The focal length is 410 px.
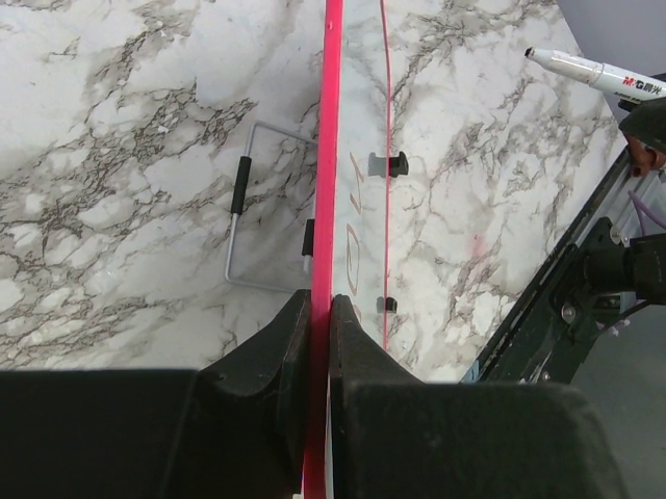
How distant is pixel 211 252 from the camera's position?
1.159ft

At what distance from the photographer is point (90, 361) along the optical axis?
303mm

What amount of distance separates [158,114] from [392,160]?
0.228 metres

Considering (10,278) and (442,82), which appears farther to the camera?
(442,82)

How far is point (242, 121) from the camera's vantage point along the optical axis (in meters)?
0.378

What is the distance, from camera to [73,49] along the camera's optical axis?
0.318 m

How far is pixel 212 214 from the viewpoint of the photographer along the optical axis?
357mm

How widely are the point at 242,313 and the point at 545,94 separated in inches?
21.78

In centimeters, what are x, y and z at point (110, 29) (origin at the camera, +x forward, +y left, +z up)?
(33.2, 18.5, 18.6)

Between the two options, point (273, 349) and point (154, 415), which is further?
point (273, 349)

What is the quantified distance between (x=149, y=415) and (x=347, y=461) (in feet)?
0.053

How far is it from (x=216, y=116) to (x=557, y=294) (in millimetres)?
497

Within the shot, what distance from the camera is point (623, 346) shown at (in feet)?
2.069

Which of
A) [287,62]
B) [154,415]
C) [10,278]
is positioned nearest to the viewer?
[154,415]

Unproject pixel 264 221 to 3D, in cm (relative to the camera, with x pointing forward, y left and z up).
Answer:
(37.9, 6.6, 3.0)

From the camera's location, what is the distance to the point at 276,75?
0.399m

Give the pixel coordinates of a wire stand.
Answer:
(241, 187)

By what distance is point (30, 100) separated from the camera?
301 millimetres
